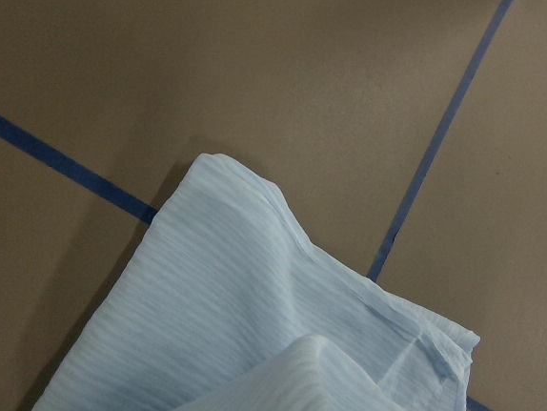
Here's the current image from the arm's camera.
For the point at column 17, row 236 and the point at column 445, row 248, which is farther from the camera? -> point at column 445, row 248
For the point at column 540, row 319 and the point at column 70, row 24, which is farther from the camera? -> point at column 540, row 319
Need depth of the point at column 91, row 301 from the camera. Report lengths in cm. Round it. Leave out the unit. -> 26
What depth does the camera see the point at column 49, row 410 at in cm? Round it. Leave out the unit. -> 25
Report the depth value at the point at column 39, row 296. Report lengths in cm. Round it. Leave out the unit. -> 25
